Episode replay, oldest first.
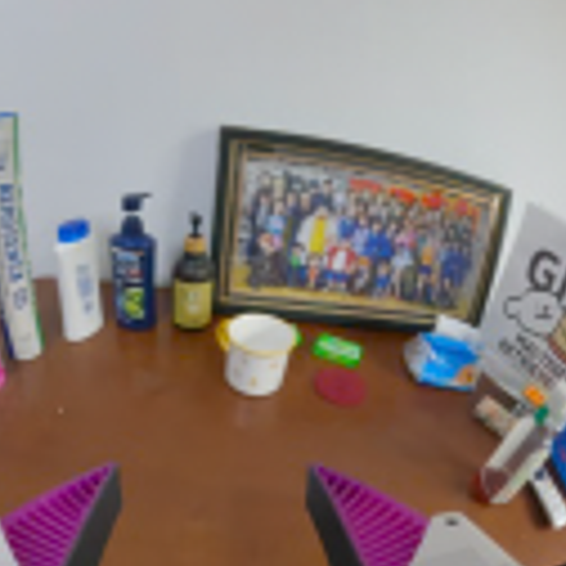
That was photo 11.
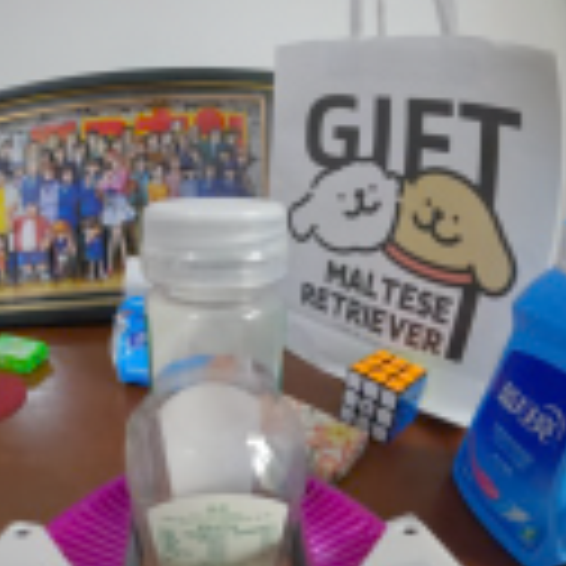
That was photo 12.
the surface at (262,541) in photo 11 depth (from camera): 362 mm
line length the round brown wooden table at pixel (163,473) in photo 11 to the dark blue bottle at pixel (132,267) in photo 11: 320 mm
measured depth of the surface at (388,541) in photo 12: 87 mm
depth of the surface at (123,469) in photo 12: 254 mm
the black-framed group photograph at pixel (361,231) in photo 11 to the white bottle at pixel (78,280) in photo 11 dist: 501 mm
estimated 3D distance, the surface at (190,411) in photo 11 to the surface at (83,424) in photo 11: 152 mm
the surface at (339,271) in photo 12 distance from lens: 383 mm
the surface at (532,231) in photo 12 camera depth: 250 mm
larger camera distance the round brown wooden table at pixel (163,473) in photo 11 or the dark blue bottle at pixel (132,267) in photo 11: the dark blue bottle
